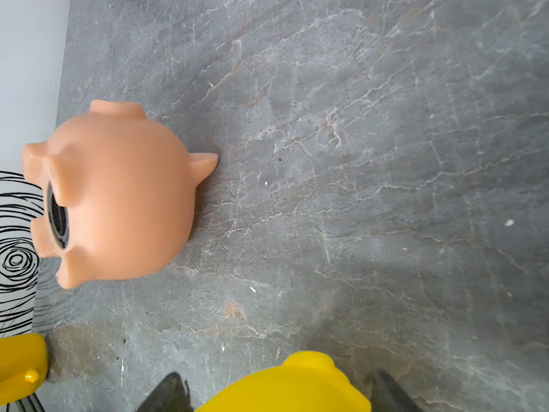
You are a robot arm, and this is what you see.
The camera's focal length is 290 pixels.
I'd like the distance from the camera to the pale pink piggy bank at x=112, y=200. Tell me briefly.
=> Depth: 17.1 cm.
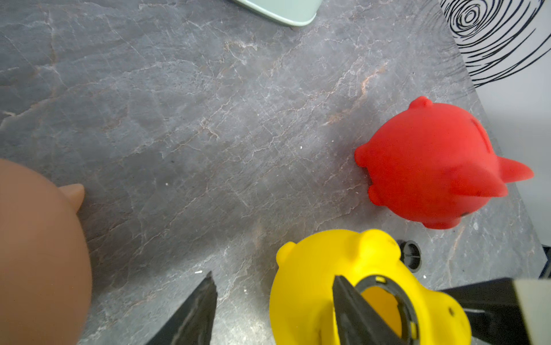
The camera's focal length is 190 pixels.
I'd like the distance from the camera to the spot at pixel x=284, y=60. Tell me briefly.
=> Depth: 23.1 cm.
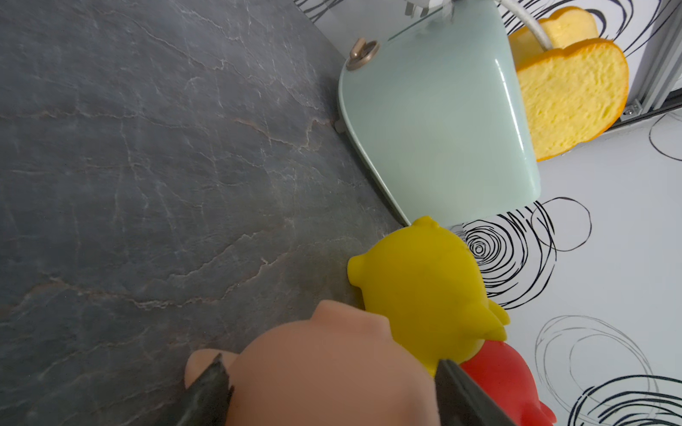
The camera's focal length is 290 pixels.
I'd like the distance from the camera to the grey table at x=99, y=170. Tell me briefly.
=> Depth: 12.1 cm.
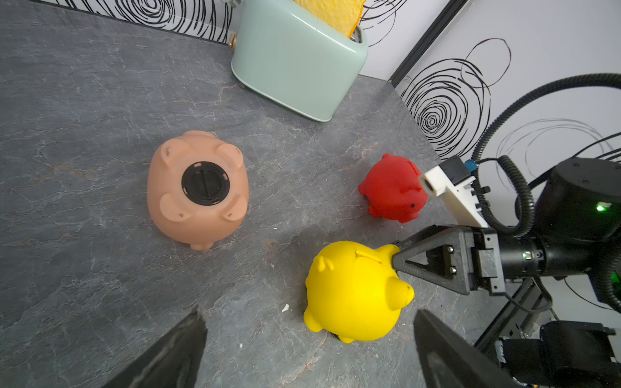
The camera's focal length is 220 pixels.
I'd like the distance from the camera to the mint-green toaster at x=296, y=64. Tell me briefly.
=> Depth: 38.1 cm.
